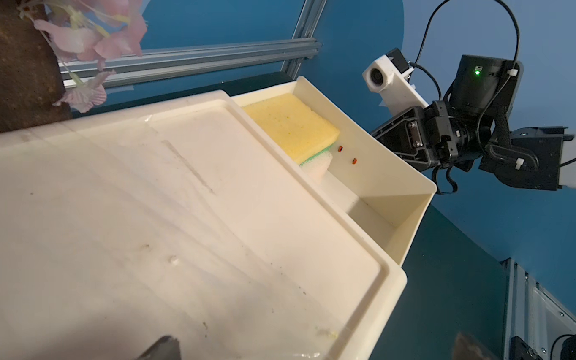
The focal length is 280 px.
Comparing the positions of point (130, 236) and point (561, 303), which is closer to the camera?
point (130, 236)

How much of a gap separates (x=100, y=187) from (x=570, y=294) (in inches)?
32.86

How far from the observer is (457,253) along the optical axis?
1.819 ft

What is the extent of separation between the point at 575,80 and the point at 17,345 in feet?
2.289

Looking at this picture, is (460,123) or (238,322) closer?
(238,322)

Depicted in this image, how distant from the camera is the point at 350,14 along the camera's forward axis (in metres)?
0.623

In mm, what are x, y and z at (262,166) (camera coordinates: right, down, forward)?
(-15, -7, 183)

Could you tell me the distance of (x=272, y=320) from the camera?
0.129 m

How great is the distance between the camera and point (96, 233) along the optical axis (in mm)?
125

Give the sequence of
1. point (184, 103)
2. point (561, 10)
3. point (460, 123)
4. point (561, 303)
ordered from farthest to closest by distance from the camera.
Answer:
point (561, 303) → point (561, 10) → point (460, 123) → point (184, 103)

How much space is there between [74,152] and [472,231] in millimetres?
730

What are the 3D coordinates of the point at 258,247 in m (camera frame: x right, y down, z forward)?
(-0.014, 0.033, 0.148)

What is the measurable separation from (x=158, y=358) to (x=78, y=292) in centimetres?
4.7

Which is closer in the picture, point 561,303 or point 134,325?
point 134,325

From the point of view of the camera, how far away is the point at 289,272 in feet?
0.479

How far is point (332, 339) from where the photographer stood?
0.132 metres

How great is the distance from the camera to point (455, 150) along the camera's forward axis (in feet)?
0.957

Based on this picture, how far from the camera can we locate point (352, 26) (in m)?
0.630

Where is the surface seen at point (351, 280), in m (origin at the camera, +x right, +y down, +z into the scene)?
(0.036, 0.052, 0.156)

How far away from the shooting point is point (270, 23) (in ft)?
2.019

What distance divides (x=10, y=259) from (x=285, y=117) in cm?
20.8

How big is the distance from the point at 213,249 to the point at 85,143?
0.260 ft

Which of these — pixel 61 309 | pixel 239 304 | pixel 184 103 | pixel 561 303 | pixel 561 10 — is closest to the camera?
pixel 61 309
